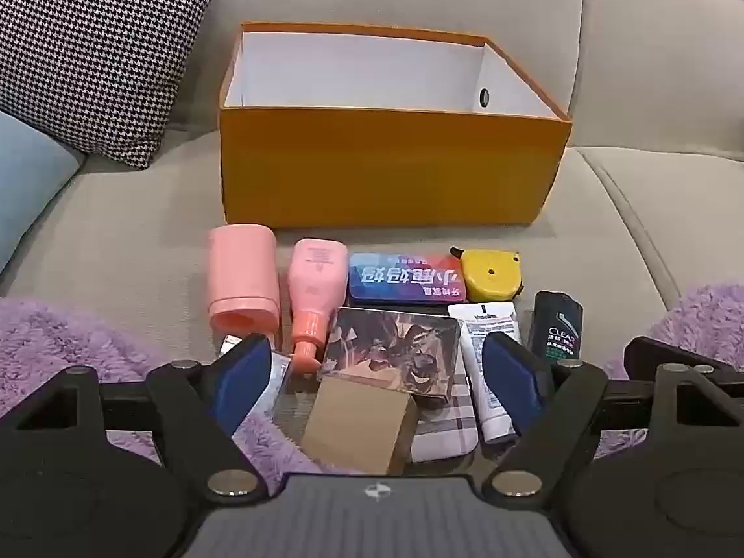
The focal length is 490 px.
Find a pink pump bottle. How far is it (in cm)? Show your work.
Position in the image: (313, 299)
Opposite edges: (290, 305), (338, 308)
Apparent span = sqrt((338 - 290)^2 + (308 - 305)^2) = 48 px
Real span: about 3.3 cm
Distance = focal length * real span / apparent span = 490 * 3.3 / 48 = 33.7 cm
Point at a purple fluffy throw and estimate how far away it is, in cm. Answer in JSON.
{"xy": [5, 365], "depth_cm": 16.7}
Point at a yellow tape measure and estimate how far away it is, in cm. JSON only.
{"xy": [490, 274], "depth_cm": 37.6}
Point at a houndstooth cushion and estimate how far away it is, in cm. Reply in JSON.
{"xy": [43, 13], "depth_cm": 34.2}
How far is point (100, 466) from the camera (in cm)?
5.8
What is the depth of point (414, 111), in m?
0.34
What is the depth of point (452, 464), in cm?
28.6
